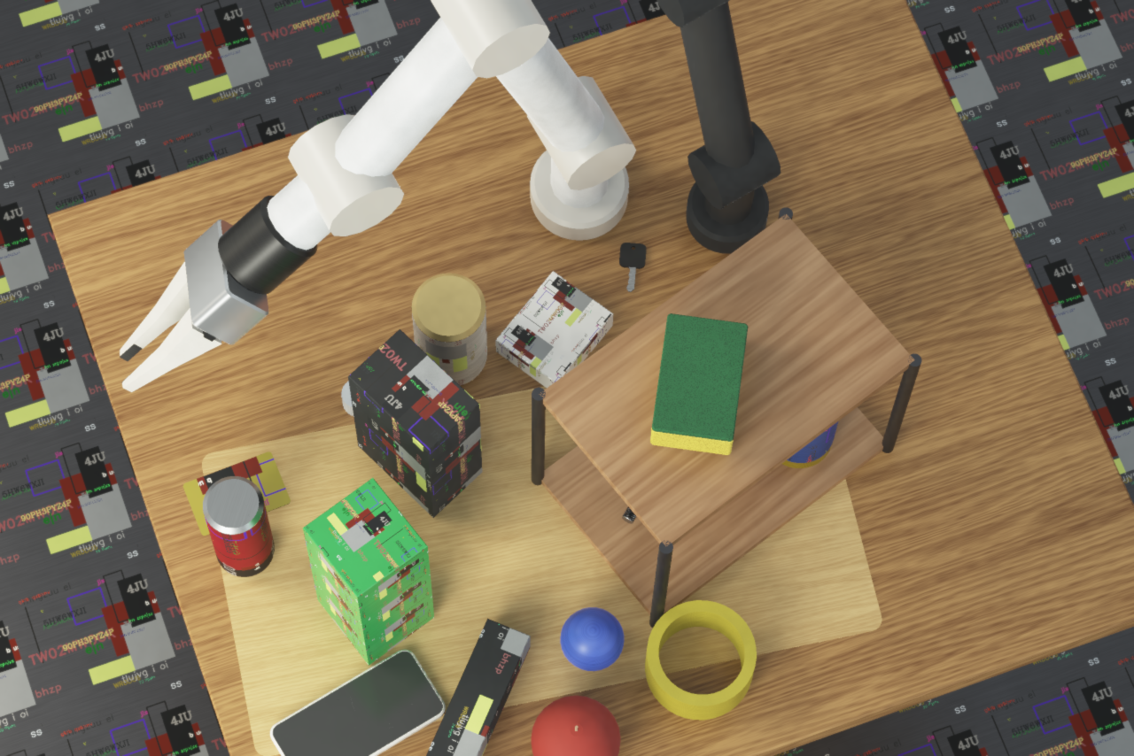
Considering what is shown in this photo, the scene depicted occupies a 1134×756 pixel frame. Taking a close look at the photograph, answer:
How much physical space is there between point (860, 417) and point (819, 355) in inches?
8.64

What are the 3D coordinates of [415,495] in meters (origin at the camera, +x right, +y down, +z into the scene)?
(-0.137, 0.106, 2.893)

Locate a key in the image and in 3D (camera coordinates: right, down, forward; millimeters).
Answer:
(633, 260), at (62, -110, 2996)

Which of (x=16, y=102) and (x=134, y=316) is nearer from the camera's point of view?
(x=134, y=316)

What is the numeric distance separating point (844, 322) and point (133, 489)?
1.210 metres

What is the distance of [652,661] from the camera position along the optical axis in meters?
2.812

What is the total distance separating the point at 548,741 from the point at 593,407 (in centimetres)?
29.7

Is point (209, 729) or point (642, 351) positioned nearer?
point (642, 351)

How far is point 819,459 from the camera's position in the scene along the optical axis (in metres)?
2.909

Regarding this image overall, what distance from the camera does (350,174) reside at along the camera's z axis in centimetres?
266.4

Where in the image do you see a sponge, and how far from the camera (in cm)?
(699, 384), 267.5 cm

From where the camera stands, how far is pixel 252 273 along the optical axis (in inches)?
107.31

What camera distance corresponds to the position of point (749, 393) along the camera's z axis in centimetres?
271.6

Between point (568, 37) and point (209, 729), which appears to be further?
point (568, 37)

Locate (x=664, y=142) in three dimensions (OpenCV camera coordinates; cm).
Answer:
(9.2, -22.4, 304.3)

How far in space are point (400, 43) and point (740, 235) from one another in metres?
1.025

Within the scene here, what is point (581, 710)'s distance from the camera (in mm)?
2774

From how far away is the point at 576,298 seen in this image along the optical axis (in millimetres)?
2951

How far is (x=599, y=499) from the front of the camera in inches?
114.30
